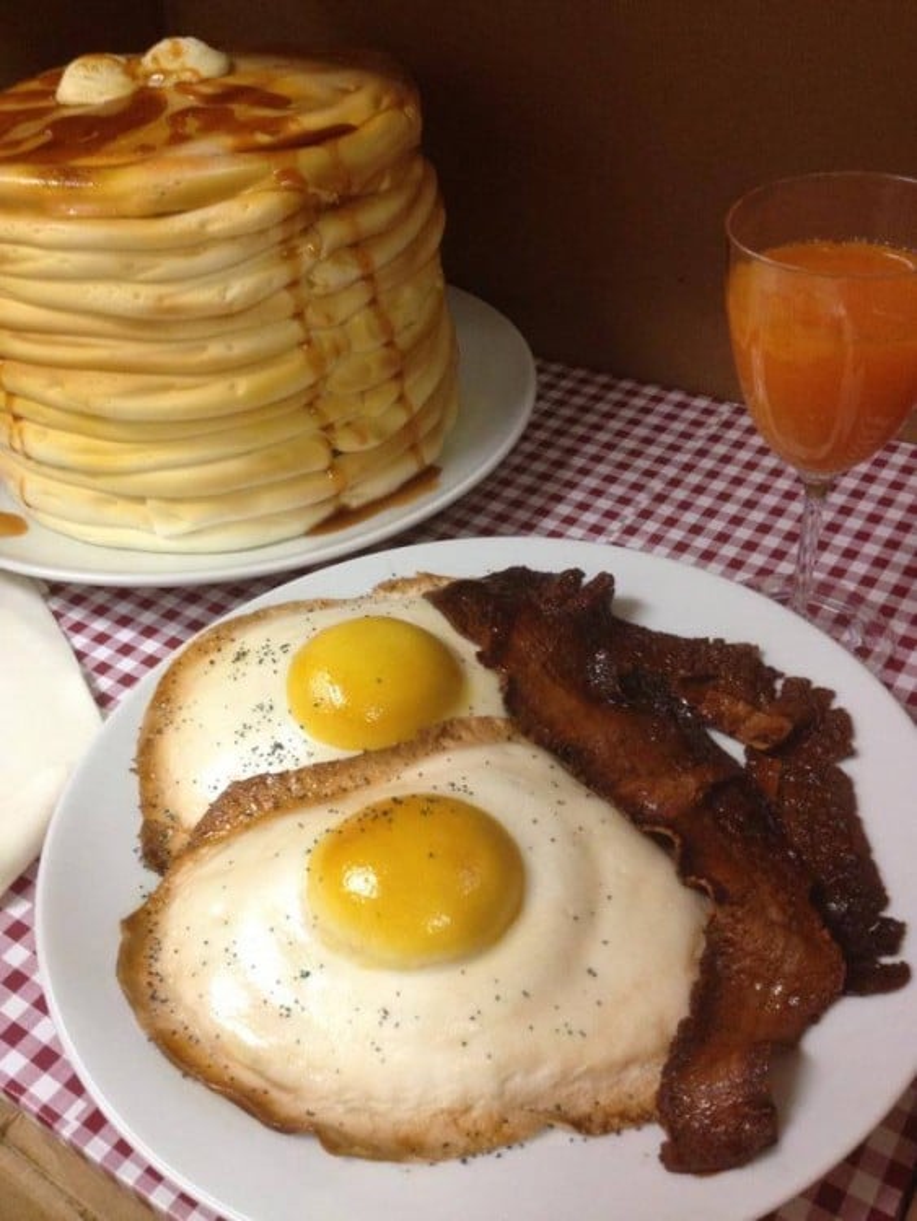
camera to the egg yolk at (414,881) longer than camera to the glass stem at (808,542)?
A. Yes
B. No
B. No
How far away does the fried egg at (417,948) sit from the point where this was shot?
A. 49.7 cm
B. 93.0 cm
A. 49.7 cm
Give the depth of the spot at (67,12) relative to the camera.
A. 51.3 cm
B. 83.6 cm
B. 83.6 cm
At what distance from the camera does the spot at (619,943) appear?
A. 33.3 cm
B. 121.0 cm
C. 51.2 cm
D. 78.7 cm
C. 51.2 cm
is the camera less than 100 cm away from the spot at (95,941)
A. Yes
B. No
A. Yes
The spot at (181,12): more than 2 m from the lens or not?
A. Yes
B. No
B. No
